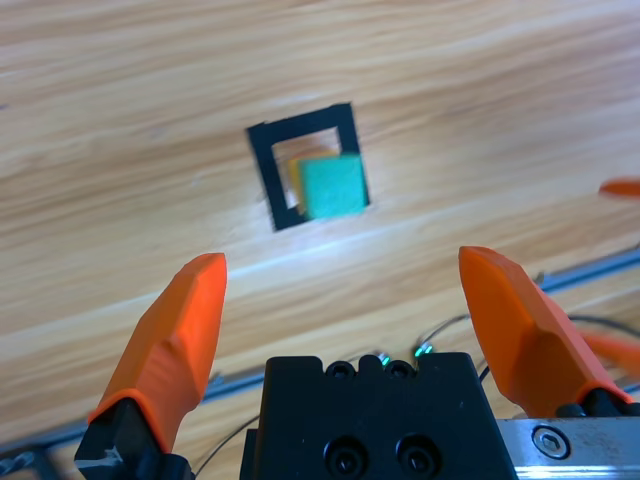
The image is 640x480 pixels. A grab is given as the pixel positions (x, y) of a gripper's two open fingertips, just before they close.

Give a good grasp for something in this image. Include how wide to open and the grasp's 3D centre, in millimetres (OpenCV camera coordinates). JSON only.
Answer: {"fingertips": [[284, 188], [365, 175]], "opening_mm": 63, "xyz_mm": [5, -46, 297]}

